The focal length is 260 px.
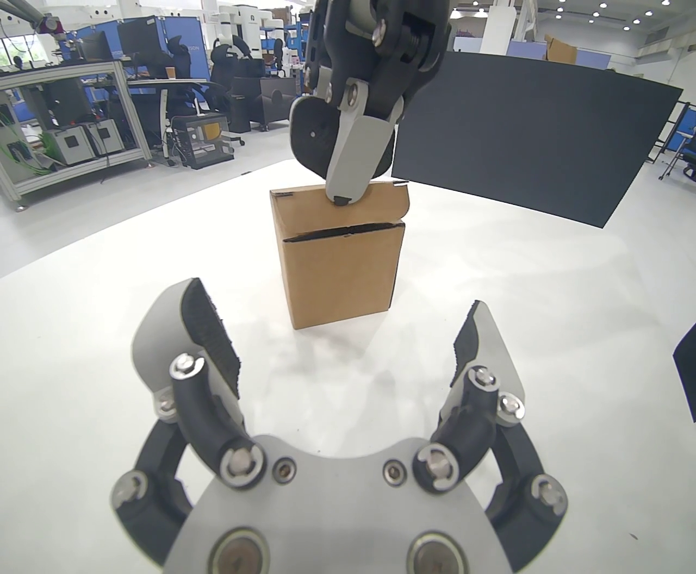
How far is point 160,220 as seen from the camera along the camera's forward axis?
1.125ft

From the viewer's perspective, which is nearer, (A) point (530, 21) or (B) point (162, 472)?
(B) point (162, 472)

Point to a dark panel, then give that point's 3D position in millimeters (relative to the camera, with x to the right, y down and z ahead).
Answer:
(521, 136), at (557, -471, 757)

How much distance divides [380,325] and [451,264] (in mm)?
122

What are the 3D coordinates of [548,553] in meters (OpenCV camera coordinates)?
(0.098, 0.123, 0.105)

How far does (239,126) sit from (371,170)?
466.2 centimetres

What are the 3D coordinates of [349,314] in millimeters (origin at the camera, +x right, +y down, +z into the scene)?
(9, 19, 214)

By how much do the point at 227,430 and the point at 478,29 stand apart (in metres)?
8.22

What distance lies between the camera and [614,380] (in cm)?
17.3

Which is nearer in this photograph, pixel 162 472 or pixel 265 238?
pixel 162 472

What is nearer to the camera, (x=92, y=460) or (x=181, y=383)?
(x=181, y=383)

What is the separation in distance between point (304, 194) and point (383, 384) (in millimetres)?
129

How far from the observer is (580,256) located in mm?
295

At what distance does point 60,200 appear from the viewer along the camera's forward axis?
6.625 feet

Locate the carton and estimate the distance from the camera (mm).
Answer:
(339, 266), 181 mm

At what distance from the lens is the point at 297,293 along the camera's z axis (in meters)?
0.19

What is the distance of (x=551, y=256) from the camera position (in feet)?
0.97

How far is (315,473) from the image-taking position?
5.5 centimetres

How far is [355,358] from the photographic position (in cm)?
18.9
